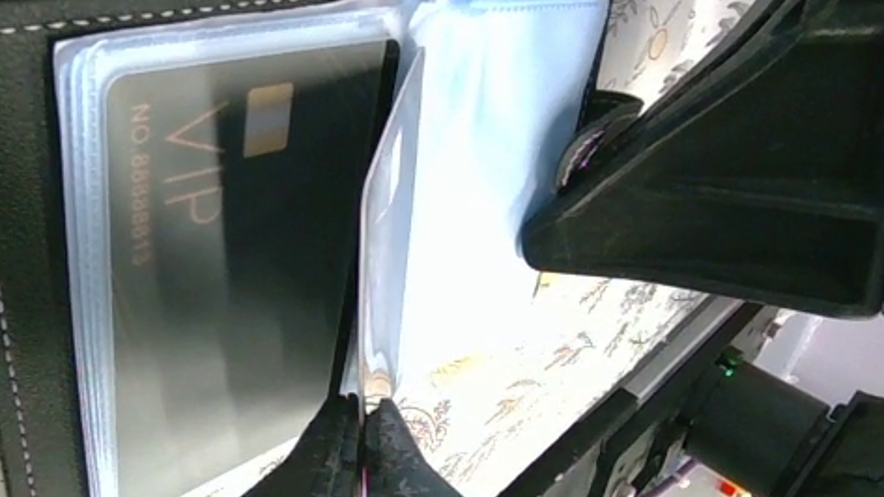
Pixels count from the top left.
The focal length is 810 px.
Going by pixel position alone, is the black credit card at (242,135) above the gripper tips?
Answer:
Yes
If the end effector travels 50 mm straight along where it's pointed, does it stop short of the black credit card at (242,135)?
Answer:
No
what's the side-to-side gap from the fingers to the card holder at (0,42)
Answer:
42 mm to the left
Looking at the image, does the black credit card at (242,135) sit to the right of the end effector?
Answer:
No
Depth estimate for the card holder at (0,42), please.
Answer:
96 mm
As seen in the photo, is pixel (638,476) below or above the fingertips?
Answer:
Below
